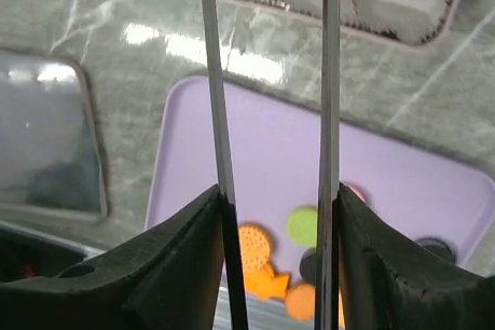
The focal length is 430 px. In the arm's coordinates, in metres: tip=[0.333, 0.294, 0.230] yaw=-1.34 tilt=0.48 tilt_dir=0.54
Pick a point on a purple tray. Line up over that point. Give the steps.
Purple tray: pixel (429, 195)
Going straight down, the gripper lands at: (334, 57)
Gap right in the image ≈ 0.089 m
Gap up in the image ≈ -0.123 m
Image right, in the arm's axes = (cos(yaw), sin(yaw)) = (cos(-1.34), sin(-1.34)) = (0.229, -0.973)
Image up, in the arm's axes = (-sin(yaw), cos(yaw)) = (0.973, 0.229)
Move = gap right × image right + gap up × image up = 0.089 × (0.229, -0.973) + (-0.123) × (0.973, 0.229) = (-0.099, -0.115) m
Target = tip + move = (0.333, 0.294) + (-0.099, -0.115) = (0.234, 0.179) m
Length of the move = √((-0.099)² + (-0.115)²) = 0.152 m
Already lined up (within 0.02 m)? 0.152 ≥ 0.02, so no
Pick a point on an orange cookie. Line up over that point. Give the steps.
Orange cookie: pixel (255, 241)
Going straight down, the gripper lands at: (334, 57)
Gap right in the image ≈ -0.071 m
Gap up in the image ≈ -0.181 m
Image right, in the arm's axes = (cos(yaw), sin(yaw)) = (cos(-1.34), sin(-1.34)) = (0.229, -0.973)
Image up, in the arm's axes = (-sin(yaw), cos(yaw)) = (0.973, 0.229)
Move = gap right × image right + gap up × image up = -0.071 × (0.229, -0.973) + (-0.181) × (0.973, 0.229) = (-0.192, 0.028) m
Target = tip + move = (0.333, 0.294) + (-0.192, 0.028) = (0.141, 0.322) m
Length of the move = √((-0.192)² + 0.028²) = 0.194 m
Already lined up (within 0.02 m)? 0.194 ≥ 0.02, so no
